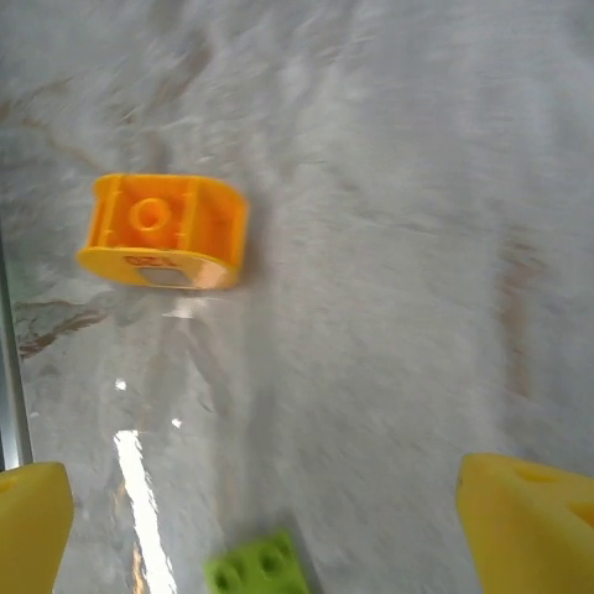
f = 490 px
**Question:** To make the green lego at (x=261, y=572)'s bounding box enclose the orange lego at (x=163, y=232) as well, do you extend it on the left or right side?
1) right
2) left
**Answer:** 2)

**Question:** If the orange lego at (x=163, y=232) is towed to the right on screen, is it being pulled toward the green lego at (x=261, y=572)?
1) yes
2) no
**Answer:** 1)

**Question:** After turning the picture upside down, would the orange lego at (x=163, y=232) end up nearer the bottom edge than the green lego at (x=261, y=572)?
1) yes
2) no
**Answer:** 1)

